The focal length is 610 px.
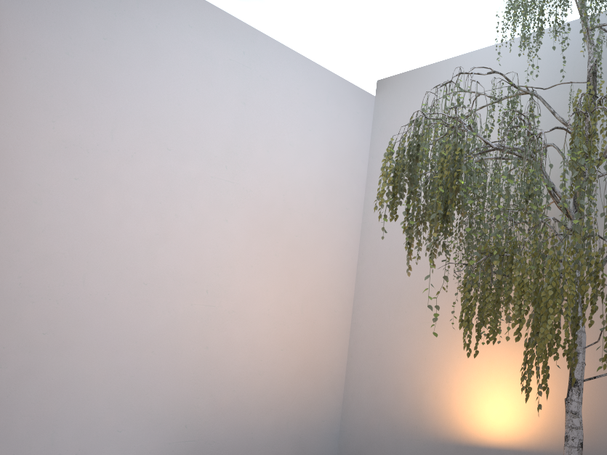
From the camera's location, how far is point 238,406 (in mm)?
4548

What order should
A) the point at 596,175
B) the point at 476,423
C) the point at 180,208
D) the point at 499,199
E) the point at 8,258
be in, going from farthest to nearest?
the point at 180,208
the point at 476,423
the point at 8,258
the point at 499,199
the point at 596,175

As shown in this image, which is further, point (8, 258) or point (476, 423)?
point (476, 423)

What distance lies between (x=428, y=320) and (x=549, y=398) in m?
1.21

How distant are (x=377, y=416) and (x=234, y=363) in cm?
118

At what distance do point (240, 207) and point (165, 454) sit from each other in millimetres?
1691

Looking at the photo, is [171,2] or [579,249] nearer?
[579,249]

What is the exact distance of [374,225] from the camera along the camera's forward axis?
5.34 m

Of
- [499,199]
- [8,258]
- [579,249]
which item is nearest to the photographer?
[579,249]

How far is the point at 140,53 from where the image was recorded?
438cm

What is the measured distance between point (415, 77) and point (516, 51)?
3.39 feet

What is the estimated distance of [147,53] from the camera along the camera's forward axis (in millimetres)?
4414

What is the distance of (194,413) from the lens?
4350mm

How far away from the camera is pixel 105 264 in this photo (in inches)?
162

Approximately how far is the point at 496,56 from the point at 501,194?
2.40 meters

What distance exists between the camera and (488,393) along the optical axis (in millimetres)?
4069

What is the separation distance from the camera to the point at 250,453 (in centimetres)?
457

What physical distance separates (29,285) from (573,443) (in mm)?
3045

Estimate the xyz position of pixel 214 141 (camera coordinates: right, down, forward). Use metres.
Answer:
(-0.59, -0.59, 4.65)

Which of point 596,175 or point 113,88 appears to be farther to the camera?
point 113,88

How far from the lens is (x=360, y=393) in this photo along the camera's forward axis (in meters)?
5.00

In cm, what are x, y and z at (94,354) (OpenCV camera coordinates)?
(-113, 74, 402)

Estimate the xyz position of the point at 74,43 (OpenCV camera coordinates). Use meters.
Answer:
(-1.26, -1.05, 4.14)
